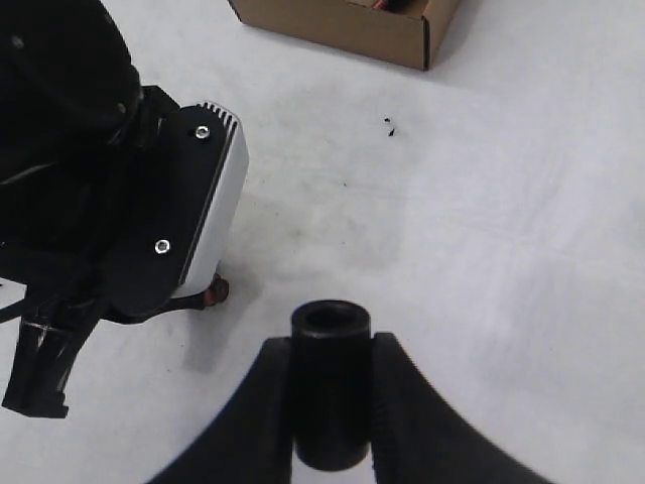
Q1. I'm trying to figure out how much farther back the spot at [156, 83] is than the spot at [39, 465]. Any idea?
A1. 2.7 in

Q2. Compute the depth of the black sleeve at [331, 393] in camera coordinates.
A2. 4.0 in

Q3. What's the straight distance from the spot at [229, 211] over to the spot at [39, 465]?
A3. 9.4 in

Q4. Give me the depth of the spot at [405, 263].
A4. 11.8 in

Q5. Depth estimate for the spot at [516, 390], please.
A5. 10.6 in

